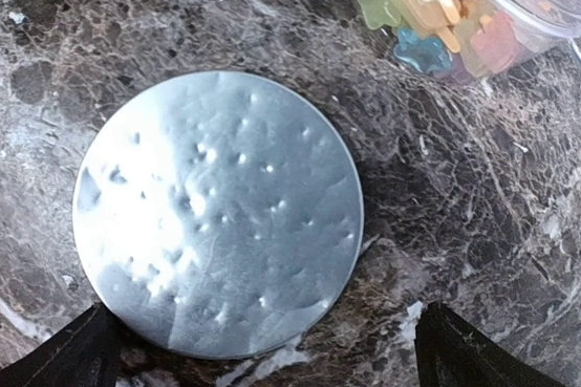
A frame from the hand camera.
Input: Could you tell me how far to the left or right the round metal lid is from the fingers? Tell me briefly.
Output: That's 13 millimeters to the left.
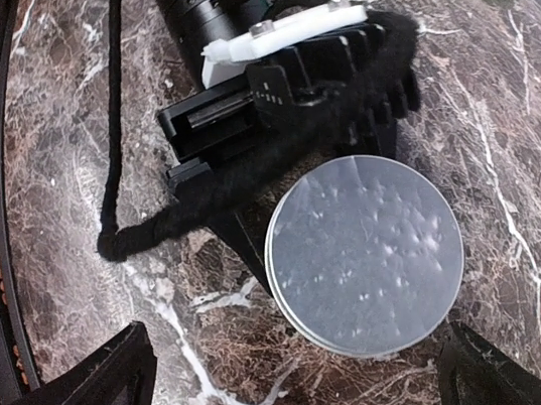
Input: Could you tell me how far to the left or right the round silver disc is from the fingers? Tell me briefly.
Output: That's 27 millimeters to the right.
